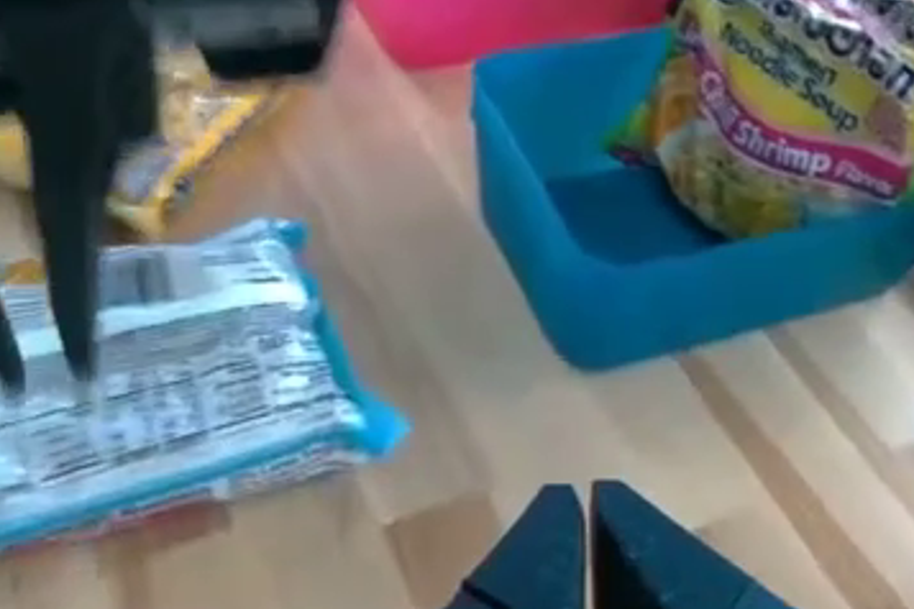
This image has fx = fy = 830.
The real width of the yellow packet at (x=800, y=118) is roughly 0.117 m.
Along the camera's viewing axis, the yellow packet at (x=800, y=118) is 0.316 m out.
